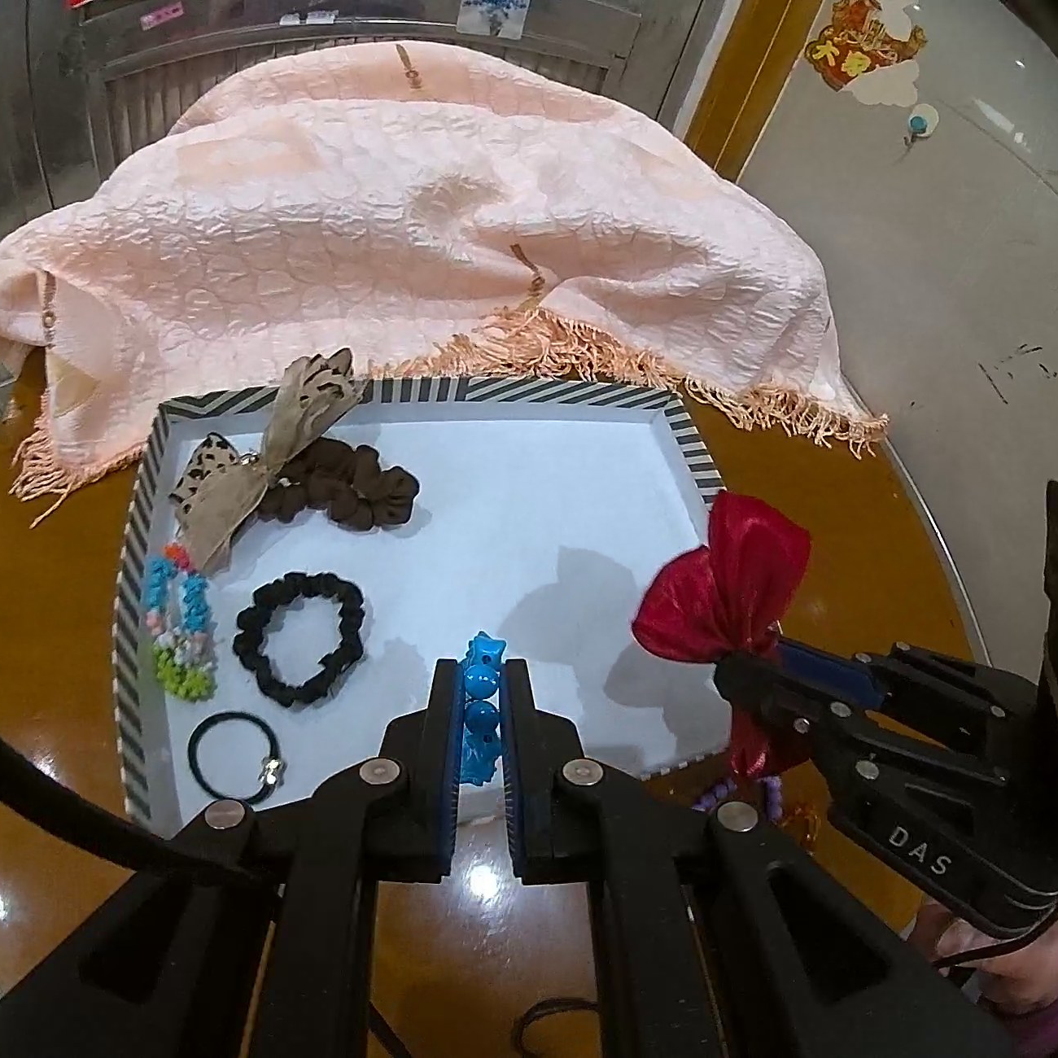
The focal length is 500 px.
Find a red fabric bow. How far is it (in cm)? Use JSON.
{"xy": [720, 587], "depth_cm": 15.9}
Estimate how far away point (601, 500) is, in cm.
30.0
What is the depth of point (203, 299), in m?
0.270
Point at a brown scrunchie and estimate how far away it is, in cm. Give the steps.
Position in the image: (354, 485)
Edges: (335, 523), (345, 442)
Span in pixels = √((345 − 335)² + (523 − 442)²) = 82 px
Real span ≈ 4.1 cm
Depth = focal length × real span / span in pixels = 500 × 4.1 / 82 = 25.0 cm
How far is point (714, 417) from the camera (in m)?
0.369
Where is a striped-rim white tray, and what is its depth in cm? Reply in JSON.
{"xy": [566, 391], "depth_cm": 30.1}
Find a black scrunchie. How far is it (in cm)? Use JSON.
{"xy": [301, 640], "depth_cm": 22.5}
